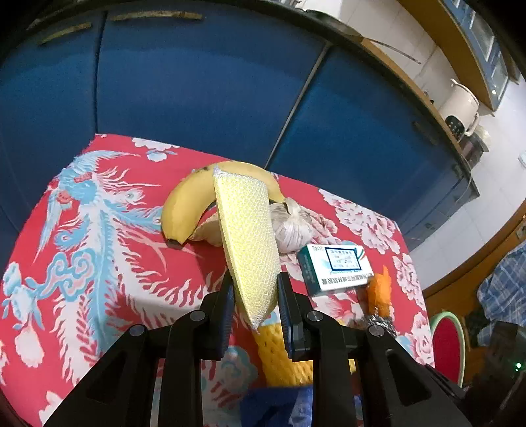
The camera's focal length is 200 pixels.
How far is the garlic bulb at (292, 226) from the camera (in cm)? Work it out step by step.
True size ≈ 5.3 cm
Endpoints: (285, 198), (298, 250)
Size in the image = √((298 − 285)² + (250 − 198)²) = 54 px
Distance from the camera = focal length × true size / size in the image = 200 × 5.3 / 54 = 19.6 cm
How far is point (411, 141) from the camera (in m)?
0.40
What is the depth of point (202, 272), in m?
0.16
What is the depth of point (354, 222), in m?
0.29
